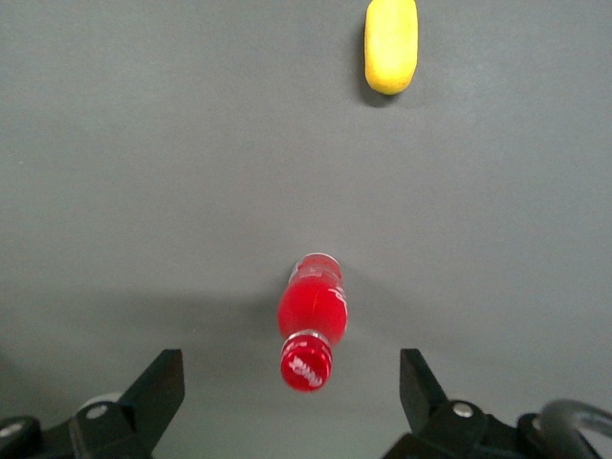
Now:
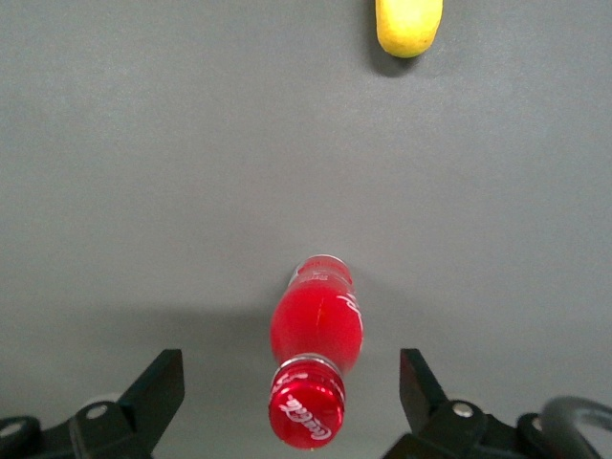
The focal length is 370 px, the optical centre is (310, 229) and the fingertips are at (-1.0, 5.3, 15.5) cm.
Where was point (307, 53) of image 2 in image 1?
[307, 85]
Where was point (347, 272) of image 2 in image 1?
[338, 268]
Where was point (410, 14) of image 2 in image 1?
[391, 63]
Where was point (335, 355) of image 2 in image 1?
[326, 331]
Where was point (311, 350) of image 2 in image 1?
[309, 327]
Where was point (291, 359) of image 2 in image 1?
[295, 333]
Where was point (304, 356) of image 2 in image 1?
[304, 331]
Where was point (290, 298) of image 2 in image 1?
[293, 290]
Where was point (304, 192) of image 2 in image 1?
[303, 201]
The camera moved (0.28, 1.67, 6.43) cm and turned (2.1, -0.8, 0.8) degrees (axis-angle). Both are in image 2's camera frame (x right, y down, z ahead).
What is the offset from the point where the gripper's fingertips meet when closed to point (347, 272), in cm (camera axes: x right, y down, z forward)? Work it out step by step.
In image 1: (338, 268)
Lens distortion: small
Corrected for the turn = (338, 268) rotated by (-2.1, 0.8, -0.8) degrees = (344, 281)
Shift in y = 281 − 272 = 9 px, too small to triangulate
Depth by eye ≈ 29.9 cm
Right of the camera = (x − centre x) × depth ÷ focal length = (347 − 310) × 29.9 ÷ 370 = 3.0 cm
Down from the camera = (y − centre y) × depth ÷ focal length = (272 − 229) × 29.9 ÷ 370 = 3.5 cm
Offset = (right, down, depth) − fingertips = (3.0, 3.5, 29.9) − (-1.0, 5.3, 15.5) = (4.0, -1.8, 14.4) cm
Is that point where the fingertips would close? no
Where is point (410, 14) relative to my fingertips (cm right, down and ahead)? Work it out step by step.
In image 1: (391, 63)
Lens distortion: small
Corrected for the turn = (391, 63) rotated by (-2.1, 0.8, -0.8) degrees = (393, 77)
Shift in y = 77 − 14 = 63 px
Pixels from centre = 77 − 229 = -152 px
Depth = (focal length × move down − pixels from centre × move ahead) ÷ shift = (370 × 1.67 − (-152) × 6.43) ÷ 63 = (617.9 − (-977.36)) ÷ 63 = 1595.26 ÷ 63 = 25.3 cm
Right of the camera ≈ 7.0 cm
Down from the camera ≈ -14.9 cm
Offset = (right, down, depth) − fingertips = (7.0, -14.9, 25.3) − (-1.0, 5.3, 15.5) = (8.0, -20.2, 9.8) cm
Is that point where the fingertips would close? no
